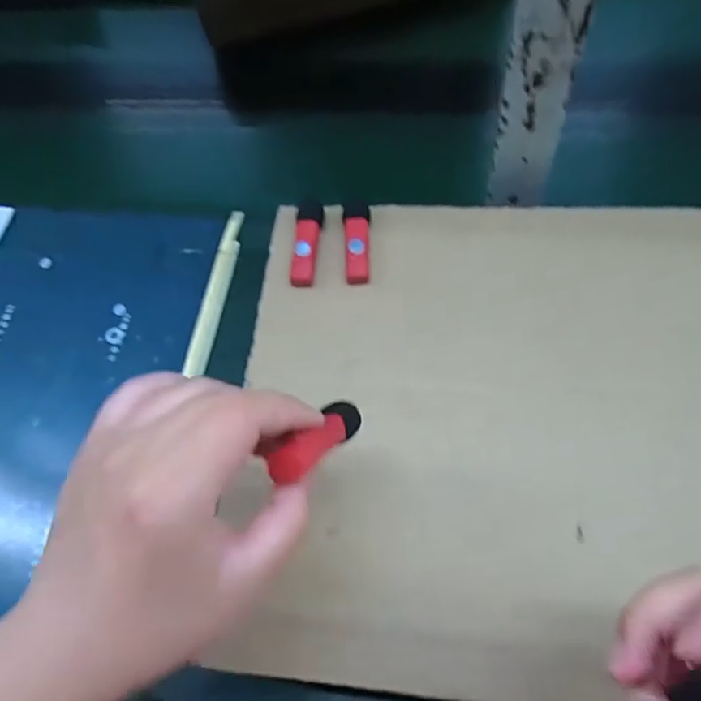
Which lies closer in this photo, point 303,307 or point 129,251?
point 303,307

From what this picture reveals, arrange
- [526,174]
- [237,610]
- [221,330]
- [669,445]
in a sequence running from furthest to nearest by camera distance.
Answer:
[221,330]
[526,174]
[669,445]
[237,610]

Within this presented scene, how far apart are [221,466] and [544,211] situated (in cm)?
28.3

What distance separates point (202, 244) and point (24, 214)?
19.7 centimetres

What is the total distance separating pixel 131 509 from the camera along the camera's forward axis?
0.169 meters

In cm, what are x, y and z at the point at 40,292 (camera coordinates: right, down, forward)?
(-28.1, -5.3, 49.8)

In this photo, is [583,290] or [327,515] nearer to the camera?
[327,515]

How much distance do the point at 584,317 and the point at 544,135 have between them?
0.412ft

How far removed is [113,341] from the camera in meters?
0.468

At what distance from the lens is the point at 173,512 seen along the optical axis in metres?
0.172

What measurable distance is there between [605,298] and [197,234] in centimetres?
35.7

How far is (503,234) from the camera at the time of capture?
0.362 m

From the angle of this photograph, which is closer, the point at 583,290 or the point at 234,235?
the point at 583,290

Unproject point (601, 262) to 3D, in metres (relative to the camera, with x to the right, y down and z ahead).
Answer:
(0.158, -0.056, 0.347)

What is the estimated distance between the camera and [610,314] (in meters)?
0.333

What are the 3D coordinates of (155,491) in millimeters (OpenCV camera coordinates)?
(-61, 44, 171)

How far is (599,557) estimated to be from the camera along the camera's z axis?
281 millimetres

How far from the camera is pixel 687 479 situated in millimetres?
294

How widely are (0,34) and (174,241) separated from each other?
721mm

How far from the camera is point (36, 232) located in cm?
53.6

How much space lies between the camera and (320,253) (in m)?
0.373

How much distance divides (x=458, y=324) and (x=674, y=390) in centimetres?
12.8

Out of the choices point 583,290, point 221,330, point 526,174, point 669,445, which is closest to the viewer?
point 669,445
